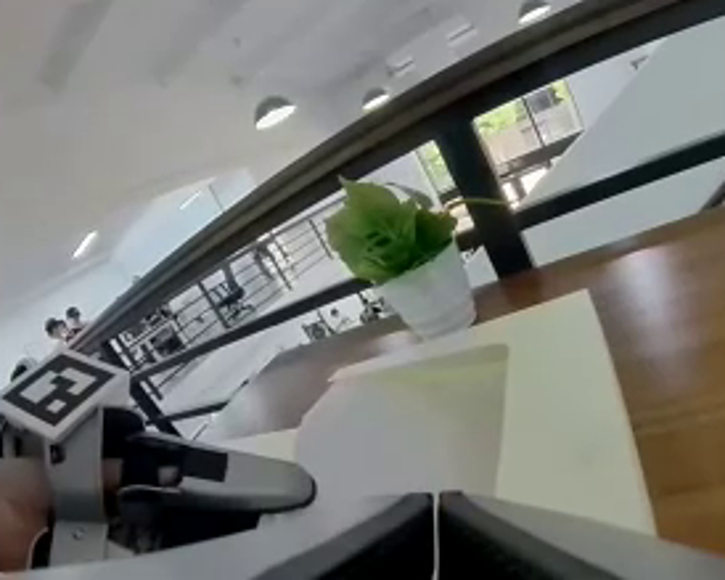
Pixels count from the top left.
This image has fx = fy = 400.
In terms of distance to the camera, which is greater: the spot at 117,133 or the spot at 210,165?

spot at 210,165

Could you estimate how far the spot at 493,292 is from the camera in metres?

0.52

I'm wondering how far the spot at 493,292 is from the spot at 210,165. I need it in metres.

5.20

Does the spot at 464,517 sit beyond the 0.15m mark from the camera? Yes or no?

No

